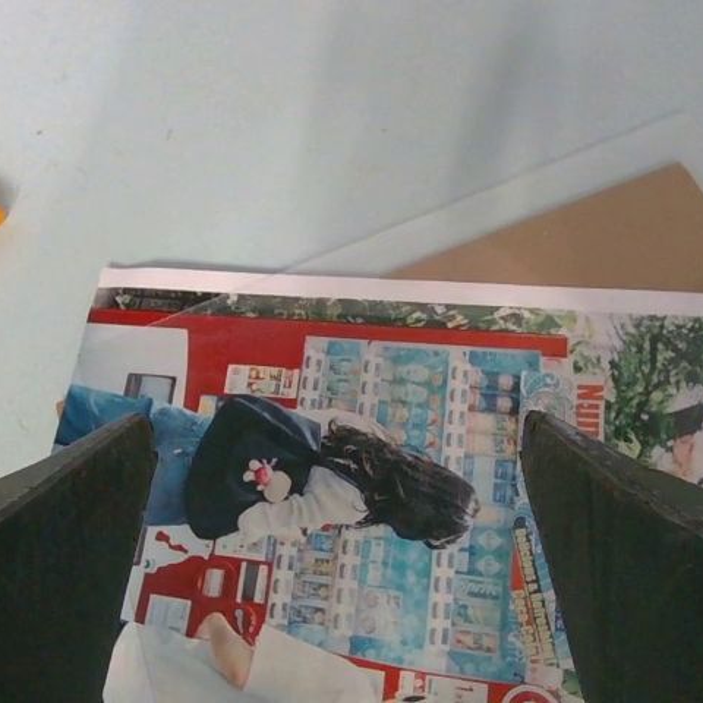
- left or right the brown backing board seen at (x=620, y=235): right
